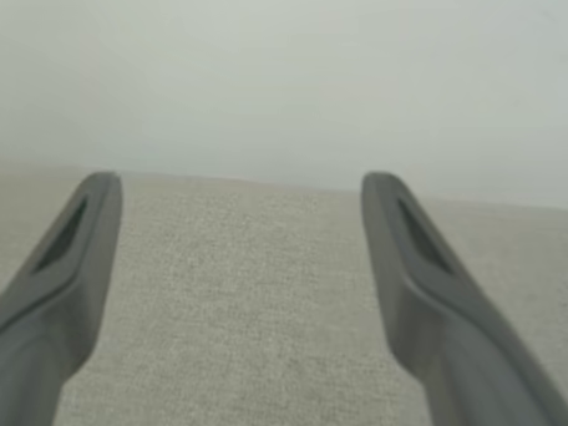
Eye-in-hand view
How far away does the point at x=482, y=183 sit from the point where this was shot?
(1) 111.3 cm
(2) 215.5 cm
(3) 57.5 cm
(3) 57.5 cm

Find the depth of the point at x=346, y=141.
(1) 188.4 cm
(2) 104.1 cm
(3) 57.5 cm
(3) 57.5 cm

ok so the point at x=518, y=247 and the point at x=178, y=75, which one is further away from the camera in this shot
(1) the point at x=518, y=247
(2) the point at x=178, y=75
(2) the point at x=178, y=75

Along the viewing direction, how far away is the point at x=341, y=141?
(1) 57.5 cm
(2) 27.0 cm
(1) 57.5 cm

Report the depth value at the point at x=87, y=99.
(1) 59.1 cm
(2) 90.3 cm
(1) 59.1 cm

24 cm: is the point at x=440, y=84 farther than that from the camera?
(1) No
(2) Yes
(2) Yes

